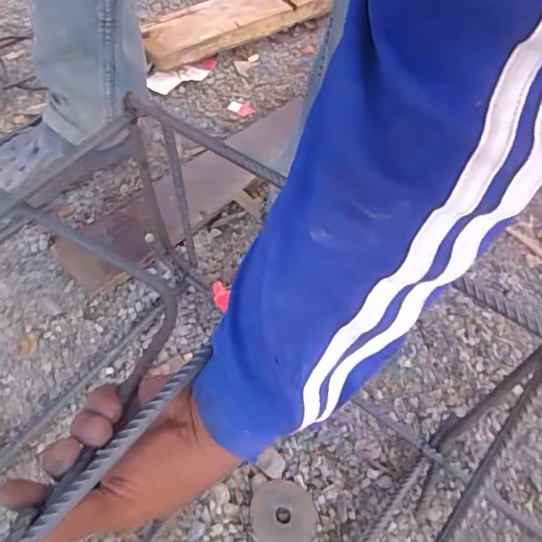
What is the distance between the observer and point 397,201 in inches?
8.16

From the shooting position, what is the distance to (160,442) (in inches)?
11.19

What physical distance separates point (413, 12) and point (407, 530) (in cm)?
49.0

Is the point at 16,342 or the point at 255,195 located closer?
the point at 16,342

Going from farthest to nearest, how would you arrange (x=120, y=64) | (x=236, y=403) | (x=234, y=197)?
(x=234, y=197)
(x=120, y=64)
(x=236, y=403)

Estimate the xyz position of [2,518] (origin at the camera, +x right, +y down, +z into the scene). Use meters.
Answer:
(-0.260, 0.240, 0.489)

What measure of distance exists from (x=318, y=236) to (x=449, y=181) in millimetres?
60

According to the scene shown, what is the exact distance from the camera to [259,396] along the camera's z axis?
0.265 meters

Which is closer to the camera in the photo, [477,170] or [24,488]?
[477,170]

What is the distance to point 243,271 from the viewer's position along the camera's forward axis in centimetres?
28.5

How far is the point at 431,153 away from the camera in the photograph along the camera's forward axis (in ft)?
0.638

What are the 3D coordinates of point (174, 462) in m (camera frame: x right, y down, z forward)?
(-0.053, 0.105, 0.281)

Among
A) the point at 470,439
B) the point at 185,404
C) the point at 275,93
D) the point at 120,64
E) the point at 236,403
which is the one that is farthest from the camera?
the point at 275,93

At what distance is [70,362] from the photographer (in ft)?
1.934

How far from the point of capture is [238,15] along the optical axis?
92.0 centimetres

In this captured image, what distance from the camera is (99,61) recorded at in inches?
24.78

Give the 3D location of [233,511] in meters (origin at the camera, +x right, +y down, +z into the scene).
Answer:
(-0.037, 0.234, 0.503)

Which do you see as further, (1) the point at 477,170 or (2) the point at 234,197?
(2) the point at 234,197

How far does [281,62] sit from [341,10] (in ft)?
1.565

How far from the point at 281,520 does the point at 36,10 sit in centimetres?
60.4

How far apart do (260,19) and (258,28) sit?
15 millimetres

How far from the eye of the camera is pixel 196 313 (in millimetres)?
634
